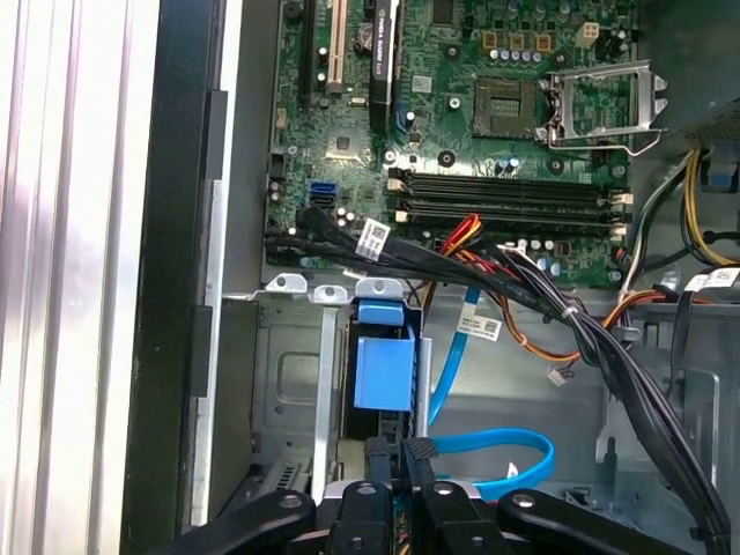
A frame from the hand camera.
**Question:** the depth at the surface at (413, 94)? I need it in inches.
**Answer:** 12.4 inches

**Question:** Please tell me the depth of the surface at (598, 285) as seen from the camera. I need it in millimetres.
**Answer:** 311 millimetres

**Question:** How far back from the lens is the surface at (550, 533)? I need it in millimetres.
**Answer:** 100 millimetres

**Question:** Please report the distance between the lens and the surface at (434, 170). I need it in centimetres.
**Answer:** 31.3 centimetres

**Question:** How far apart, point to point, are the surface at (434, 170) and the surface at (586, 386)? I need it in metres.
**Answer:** 0.186 metres

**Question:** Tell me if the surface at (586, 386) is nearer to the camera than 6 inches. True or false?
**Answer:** false

